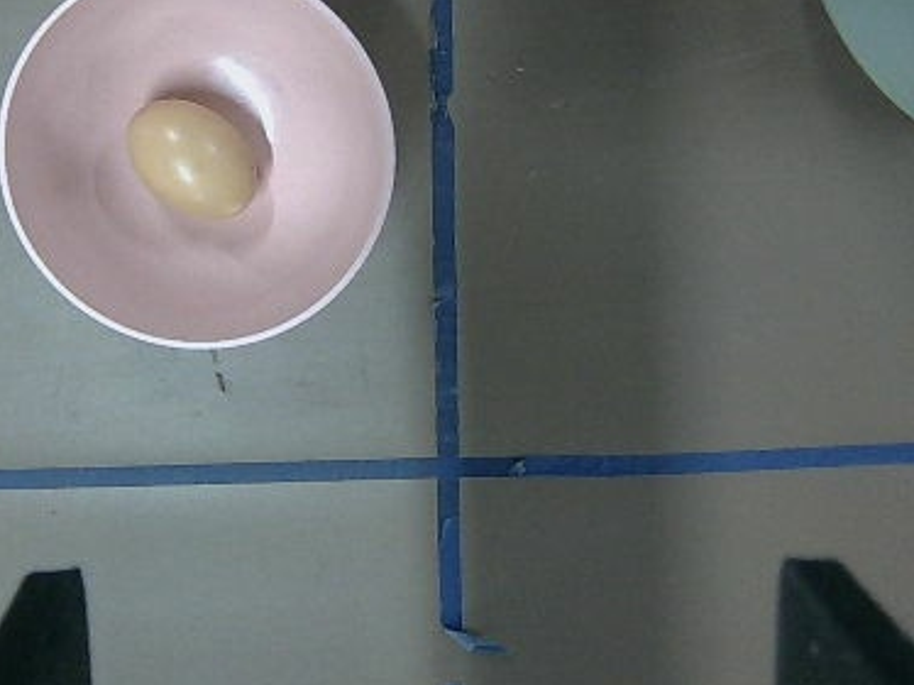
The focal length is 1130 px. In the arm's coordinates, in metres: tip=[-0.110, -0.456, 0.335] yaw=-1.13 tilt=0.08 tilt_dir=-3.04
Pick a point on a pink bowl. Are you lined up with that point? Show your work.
Pink bowl: pixel (218, 33)
Spot straight below the gripper: (388, 214)
Error right in the picture ~ -0.070 m
Error up in the picture ~ 0.066 m
Picture right, in the arm's axes = (cos(yaw), sin(yaw)) = (cos(-1.13), sin(-1.13)) = (0.427, -0.904)
Picture up, in the arm's axes = (-sin(yaw), cos(yaw)) = (0.904, 0.427)
Move = error right * picture right + error up * picture up = -0.070 * (0.427, -0.904) + 0.066 * (0.904, 0.427) = (0.030, 0.091) m
Target = tip + move = (-0.110, -0.456) + (0.030, 0.091) = (-0.080, -0.365) m
Length of the move = sqrt(0.030**2 + 0.091**2) = 0.096 m
Lined up (within 0.02 m)? 0.096 >= 0.02, so no
